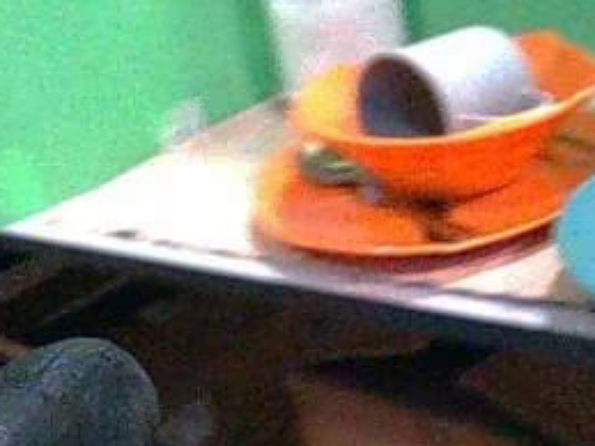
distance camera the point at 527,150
48.6 centimetres.
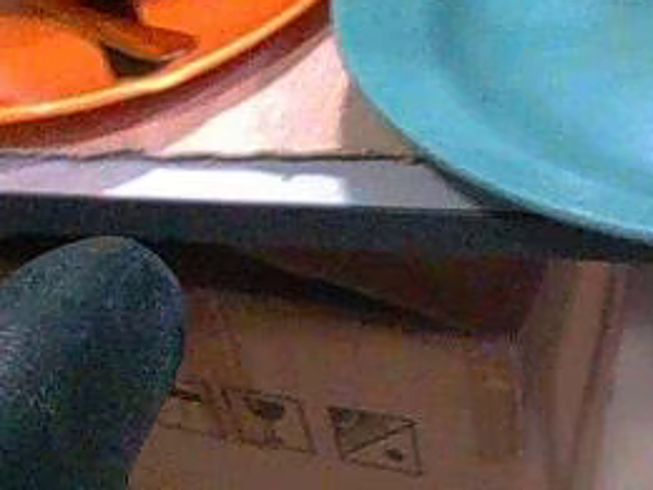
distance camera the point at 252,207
26.7 centimetres.
